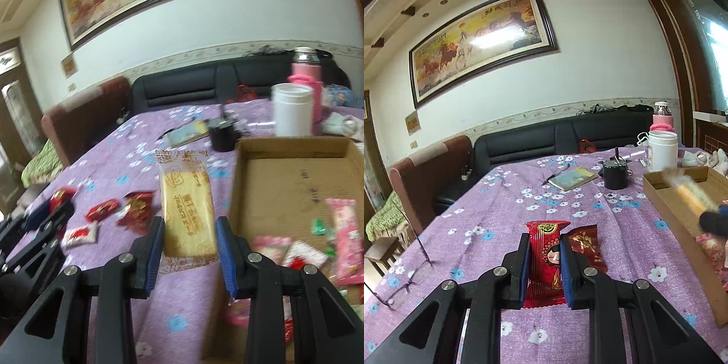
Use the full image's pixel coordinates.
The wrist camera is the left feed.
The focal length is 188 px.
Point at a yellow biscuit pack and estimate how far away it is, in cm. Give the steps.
Position in the image: (187, 211)
Edges: (162, 211), (213, 207)
Size in pixels = sqrt((213 - 162)^2 + (211 - 207)^2) = 51 px
True size ≈ 3.5 cm
Depth = focal length * true size / size in pixels = 188 * 3.5 / 51 = 12.9 cm
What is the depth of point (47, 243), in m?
0.117
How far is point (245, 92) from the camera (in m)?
1.028
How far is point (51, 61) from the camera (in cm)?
181.2
